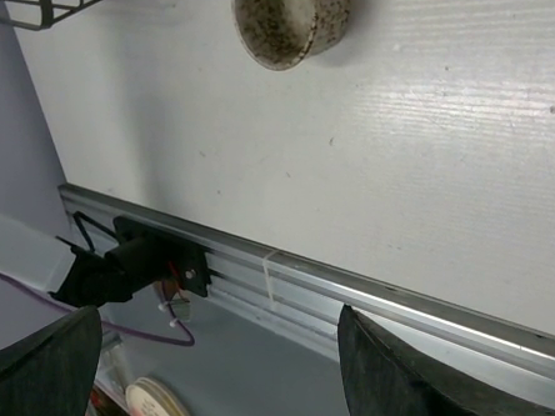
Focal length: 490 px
Should the gripper move right or left so that it ends up farther from the bowl @ column 290, row 4?
Answer:
left
Moving the gripper 0.1 m ahead, are its fingertips carried past the bowl @ column 290, row 4?
Answer:
no
